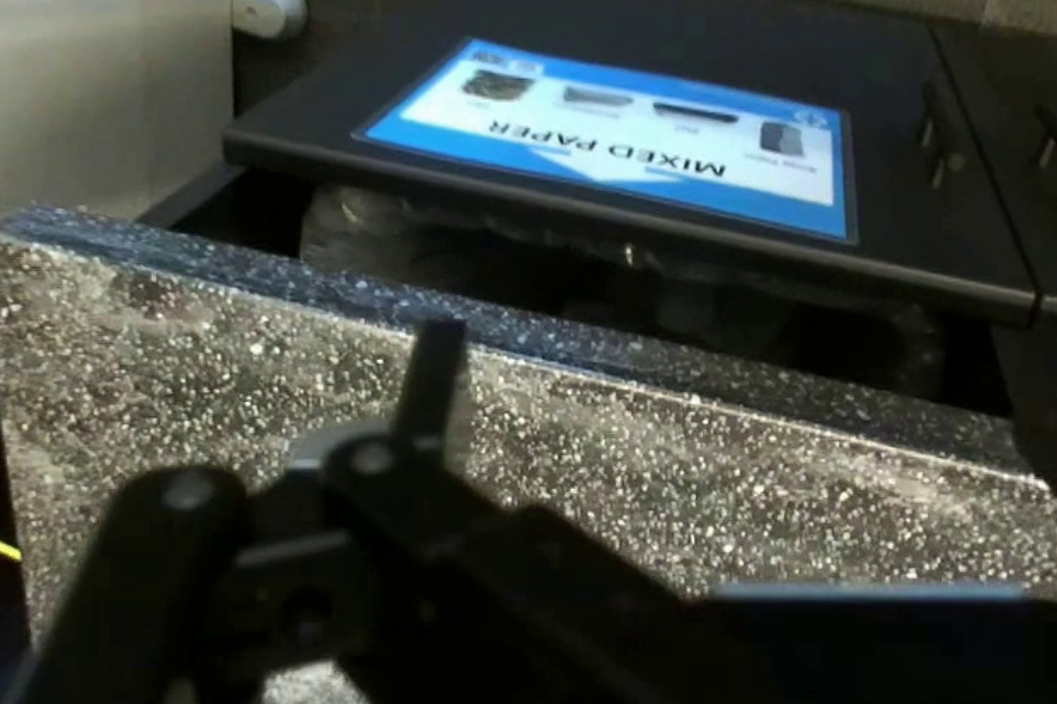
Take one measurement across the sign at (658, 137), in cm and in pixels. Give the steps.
Real size ≈ 29.0 cm
Edge pixels: (414, 87), (851, 177)
Apparent size = √((851 − 414)² + (177 − 87)²) = 446 px
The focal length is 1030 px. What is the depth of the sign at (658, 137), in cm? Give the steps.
Depth = focal length × real size ÷ apparent size = 1030 × 29.0 ÷ 446 = 67.0 cm
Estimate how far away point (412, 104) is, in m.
0.664
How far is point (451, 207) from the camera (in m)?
0.582
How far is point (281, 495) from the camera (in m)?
0.116
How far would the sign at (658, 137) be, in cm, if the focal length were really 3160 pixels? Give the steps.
Depth = focal length × real size ÷ apparent size = 3160 × 29.0 ÷ 446 = 205.5 cm
